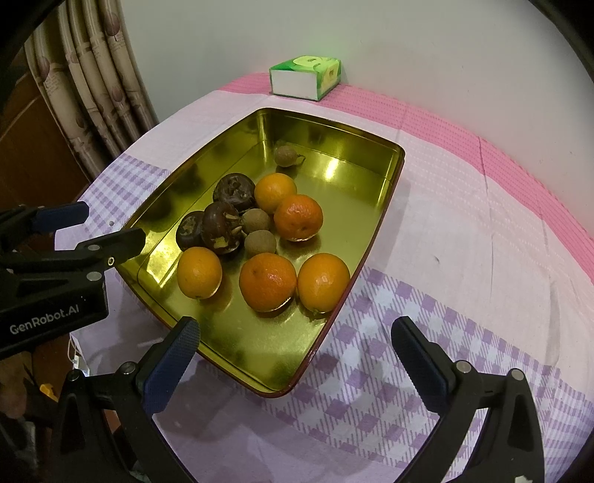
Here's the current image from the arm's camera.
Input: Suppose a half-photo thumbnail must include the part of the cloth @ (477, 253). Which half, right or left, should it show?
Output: Right.
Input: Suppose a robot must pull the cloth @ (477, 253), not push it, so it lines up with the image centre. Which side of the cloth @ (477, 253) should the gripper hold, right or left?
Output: Left.
